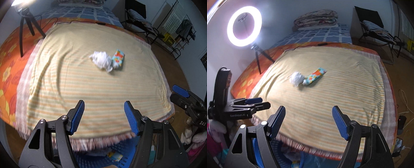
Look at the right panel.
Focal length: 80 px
How far apart, point to point, are the striped yellow blanket at pixel (336, 90) and the crumpled white tissue at pixel (296, 78)? (in centimetres) No need to be exact. Digits only.
14
How much distance separates the camera from the striped yellow blanket at pixel (336, 90)? (in centimetres) No need to be exact. Digits only.
25
How much farther from the viewer is the spot at (298, 41) than the spot at (329, 143)? (in centimetres) No need to be exact. Digits only.
58
Assess if the spot at (357, 125) is at a larger distance from the camera than the colourful snack wrapper at pixel (315, 77). True or false?
false
Out of the spot at (324, 120) and the crumpled white tissue at pixel (296, 78), which is closer in?
spot at (324, 120)
What is the range offset of the spot at (296, 36) behind the spot at (333, 102)? (in centimetres) No need to be exact. Digits only.
67
